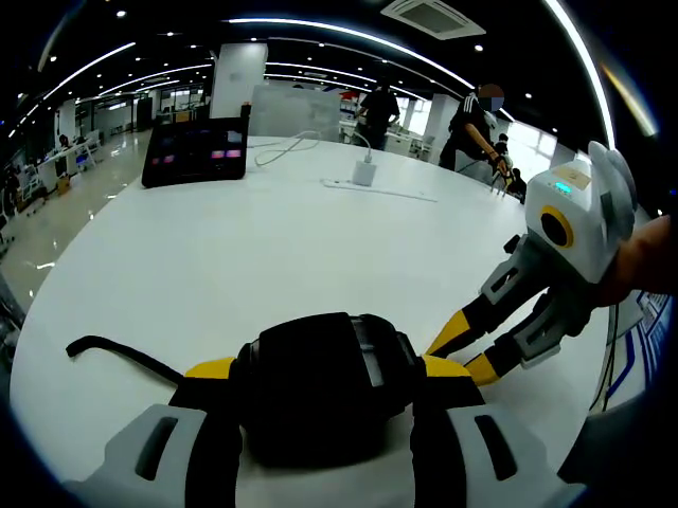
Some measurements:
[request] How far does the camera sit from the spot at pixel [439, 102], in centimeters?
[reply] The spot at pixel [439, 102] sits about 446.3 centimeters away.
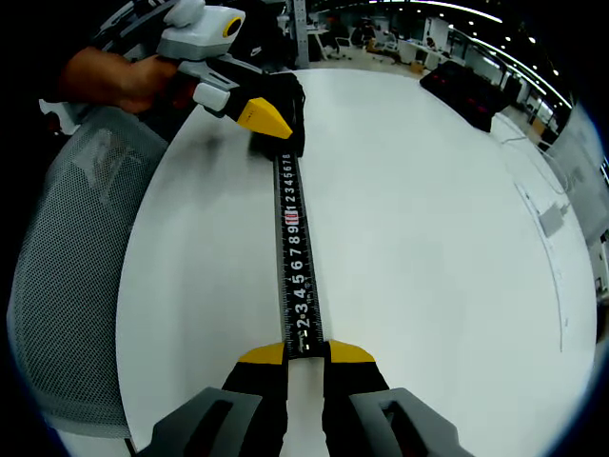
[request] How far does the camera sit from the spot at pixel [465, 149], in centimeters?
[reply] The spot at pixel [465, 149] sits about 20.6 centimeters away.
